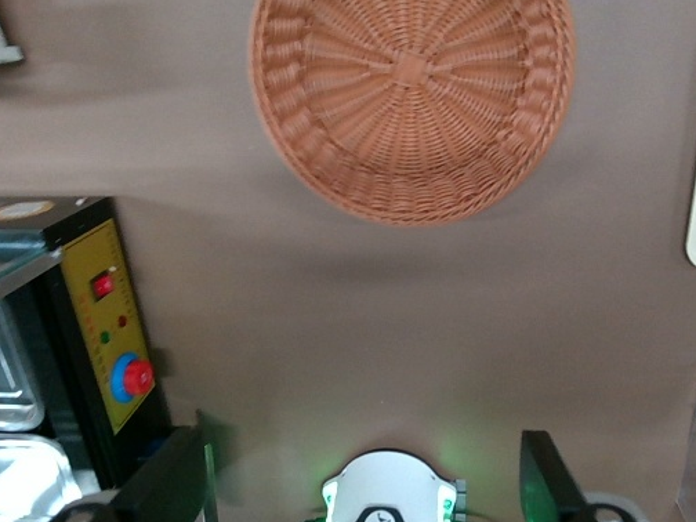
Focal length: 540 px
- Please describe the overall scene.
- A round, woven, reddish-brown basket rests on a plain greyish-brown surface near the top of the view. At the left is a black machine with a yellow control panel bearing a red switch and a red knob with a blue base. Dark gripper parts and a white device with green lights appear along the bottom edge.
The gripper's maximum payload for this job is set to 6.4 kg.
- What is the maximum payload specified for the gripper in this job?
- The maximum payload is set to 6.4 kg.
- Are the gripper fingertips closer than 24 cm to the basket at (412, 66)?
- no
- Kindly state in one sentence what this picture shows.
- The picture shows a woven basket and a black machine with a yellow control panel on a plain surface, with parts of a robotic gripper visible at the bottom.
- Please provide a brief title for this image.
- Workspace Seen from a Gripper Camera
